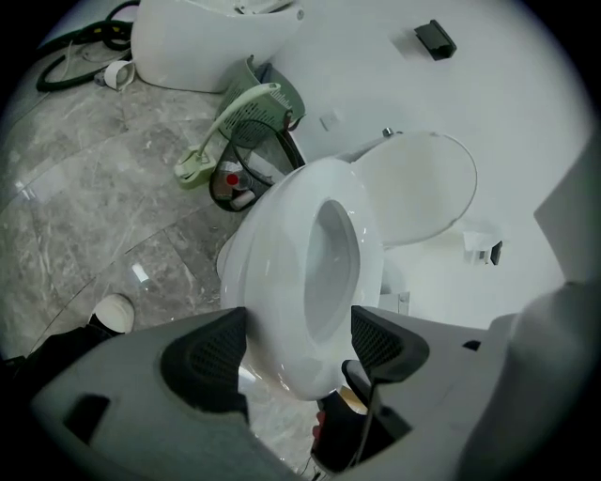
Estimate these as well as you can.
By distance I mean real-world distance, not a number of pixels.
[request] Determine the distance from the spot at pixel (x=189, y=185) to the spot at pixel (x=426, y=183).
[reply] About 0.782 m.
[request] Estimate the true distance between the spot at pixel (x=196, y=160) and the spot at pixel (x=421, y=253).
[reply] About 1.243 m.
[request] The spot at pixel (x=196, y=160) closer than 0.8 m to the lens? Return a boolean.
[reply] True
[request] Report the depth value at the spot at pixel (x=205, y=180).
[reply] About 0.440 m.
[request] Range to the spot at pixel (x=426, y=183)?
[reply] About 0.343 m.
